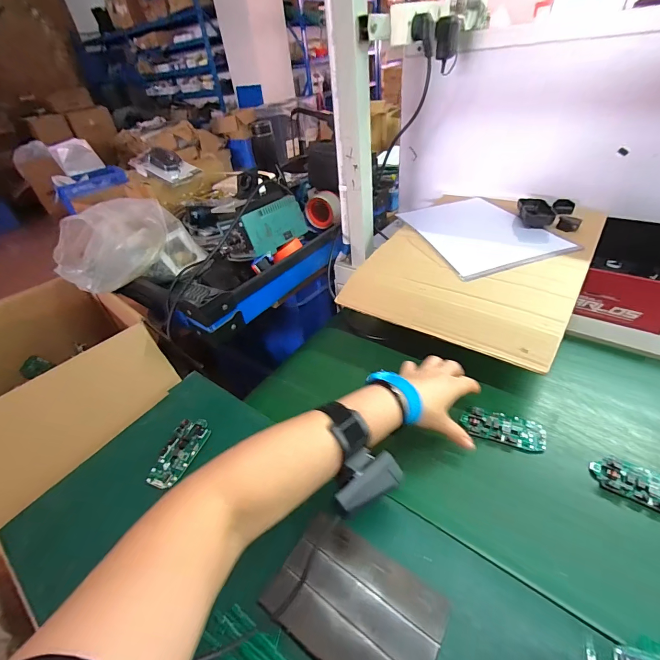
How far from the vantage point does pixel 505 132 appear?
735 mm

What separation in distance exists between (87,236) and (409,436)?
76.4 cm

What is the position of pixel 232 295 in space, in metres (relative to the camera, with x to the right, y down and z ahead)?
(-0.170, -0.061, 0.596)

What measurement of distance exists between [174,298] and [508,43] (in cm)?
78.6

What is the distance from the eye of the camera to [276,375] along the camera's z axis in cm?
59.4

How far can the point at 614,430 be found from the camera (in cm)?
42.6

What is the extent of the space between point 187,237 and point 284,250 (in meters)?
0.23

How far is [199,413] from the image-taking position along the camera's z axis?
49.8cm

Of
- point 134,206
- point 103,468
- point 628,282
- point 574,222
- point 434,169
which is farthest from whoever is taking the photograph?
point 434,169

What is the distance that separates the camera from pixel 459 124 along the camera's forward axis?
2.494 ft

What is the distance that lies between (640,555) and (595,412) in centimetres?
16.4

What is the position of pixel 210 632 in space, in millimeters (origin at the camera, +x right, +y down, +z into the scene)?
(-106, 269, 303)

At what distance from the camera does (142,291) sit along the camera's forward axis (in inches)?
27.62

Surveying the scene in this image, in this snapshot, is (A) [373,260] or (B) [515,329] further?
(A) [373,260]

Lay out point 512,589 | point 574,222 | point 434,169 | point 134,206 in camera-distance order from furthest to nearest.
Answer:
point 434,169 → point 134,206 → point 574,222 → point 512,589

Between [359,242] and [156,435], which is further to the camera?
[359,242]

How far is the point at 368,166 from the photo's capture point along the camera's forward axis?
2.178 feet

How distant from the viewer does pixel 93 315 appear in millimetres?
886

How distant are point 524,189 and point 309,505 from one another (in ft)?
2.61

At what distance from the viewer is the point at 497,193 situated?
31.87 inches

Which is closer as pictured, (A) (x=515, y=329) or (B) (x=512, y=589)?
(B) (x=512, y=589)

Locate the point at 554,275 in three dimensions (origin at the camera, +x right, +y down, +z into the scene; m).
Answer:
(0.349, -0.085, 0.531)

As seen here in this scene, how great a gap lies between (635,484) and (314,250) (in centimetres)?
61.9
